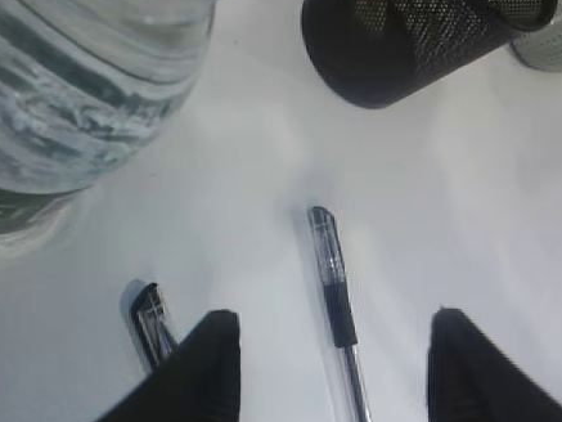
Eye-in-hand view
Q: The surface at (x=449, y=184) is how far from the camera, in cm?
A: Approximately 38 cm.
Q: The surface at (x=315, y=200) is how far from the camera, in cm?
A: Approximately 32 cm.
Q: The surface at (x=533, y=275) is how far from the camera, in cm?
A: Approximately 41 cm.
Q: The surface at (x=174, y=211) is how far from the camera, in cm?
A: Approximately 27 cm.
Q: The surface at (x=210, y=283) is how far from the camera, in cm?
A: Approximately 27 cm.
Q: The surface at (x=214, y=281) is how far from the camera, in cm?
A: Approximately 27 cm.
